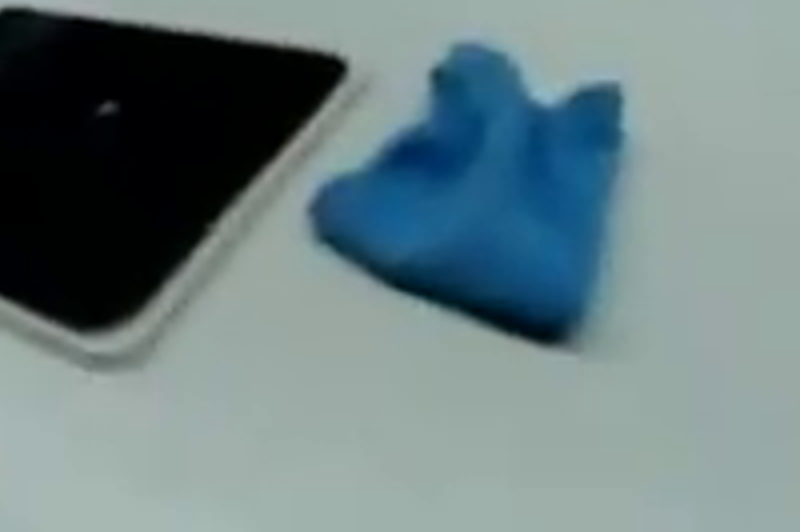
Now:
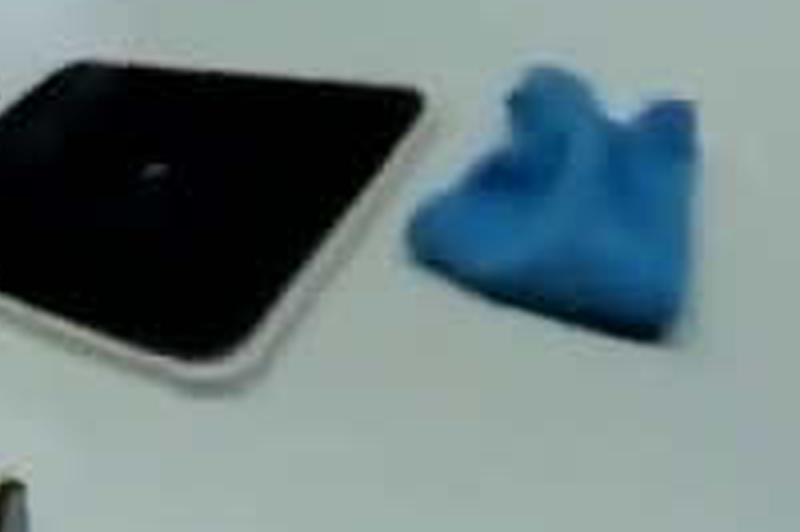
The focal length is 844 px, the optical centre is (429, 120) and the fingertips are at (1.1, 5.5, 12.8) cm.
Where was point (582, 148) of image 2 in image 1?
[502, 131]
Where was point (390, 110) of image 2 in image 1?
[311, 76]
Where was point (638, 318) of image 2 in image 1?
[541, 315]
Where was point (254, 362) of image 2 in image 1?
[148, 336]
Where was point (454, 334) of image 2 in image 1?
[353, 319]
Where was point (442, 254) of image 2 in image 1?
[346, 234]
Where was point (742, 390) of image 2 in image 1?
[647, 398]
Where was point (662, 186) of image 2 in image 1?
[581, 175]
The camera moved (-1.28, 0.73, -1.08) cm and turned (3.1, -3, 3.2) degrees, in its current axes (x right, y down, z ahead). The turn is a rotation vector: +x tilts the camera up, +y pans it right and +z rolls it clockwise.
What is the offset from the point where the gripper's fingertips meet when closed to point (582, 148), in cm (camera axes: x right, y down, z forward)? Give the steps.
In image 1: (502, 131)
Lens distortion: small
With the camera's turn undone = (502, 131) rotated by (-3.1, 3, -3.2) degrees = (549, 172)
Disparity in x = 549 - 582 = -33 px
Pixels from centre = 549 - 429 = 120 px
Depth = (focal length * move right - pixels from centre * move ahead) / disparity = (844 * (-1.28) - 120 * (-1.08)) / (-33) = (-1080.32 - (-129.6)) / (-33) = -950.72 / (-33) = 28.8 cm
Right of the camera = (x - centre x) * depth / focal length = (582 - 429) * 28.8 / 844 = 5.2 cm
Down from the camera = (y - centre y) * depth / focal length = (148 - 120) * 28.8 / 844 = 1.0 cm
Offset = (right, down, depth) - fingertips = (5.2, 1.0, 28.8) - (1.1, 5.5, 12.8) = (4.1, -4.5, 16.0) cm
Between the fingers? no
